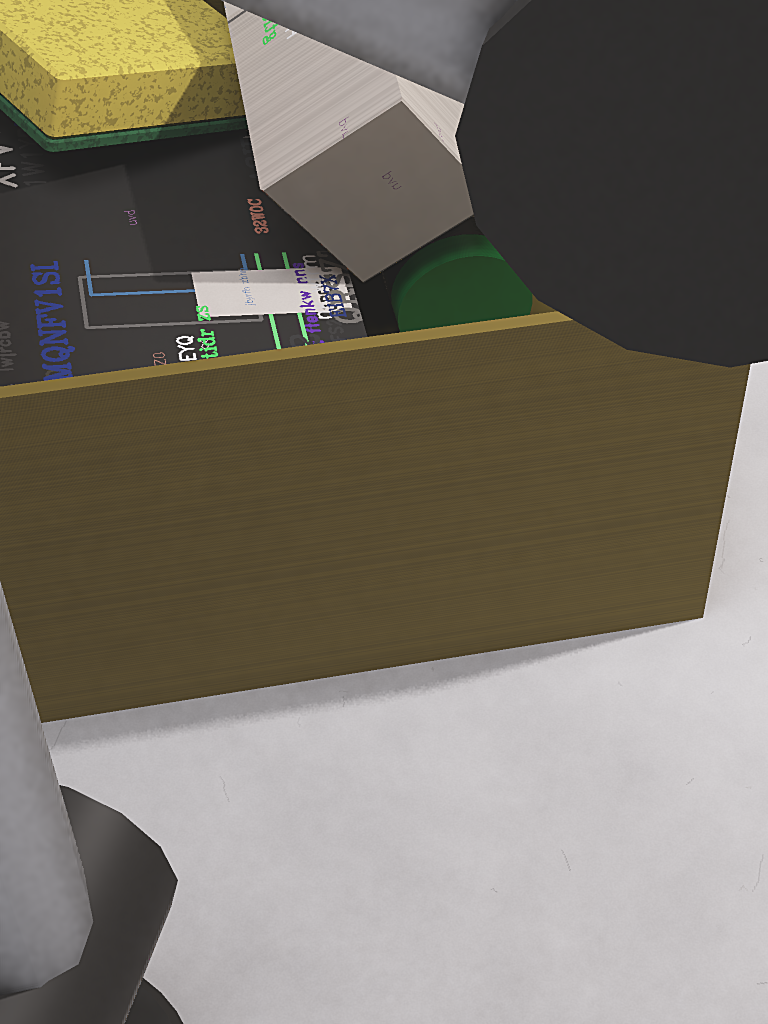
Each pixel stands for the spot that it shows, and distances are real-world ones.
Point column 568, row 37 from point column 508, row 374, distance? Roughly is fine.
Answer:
Roughly 0.38 metres
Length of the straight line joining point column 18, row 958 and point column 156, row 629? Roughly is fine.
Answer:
Roughly 0.23 metres
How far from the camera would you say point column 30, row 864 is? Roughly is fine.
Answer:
Roughly 0.48 metres
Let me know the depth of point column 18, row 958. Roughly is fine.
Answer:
Roughly 0.49 metres
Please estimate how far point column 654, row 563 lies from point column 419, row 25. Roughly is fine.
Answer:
Roughly 0.48 metres
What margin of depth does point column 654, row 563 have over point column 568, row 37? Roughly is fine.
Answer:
Roughly 0.47 metres
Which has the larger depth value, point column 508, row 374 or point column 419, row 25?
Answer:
Point column 508, row 374
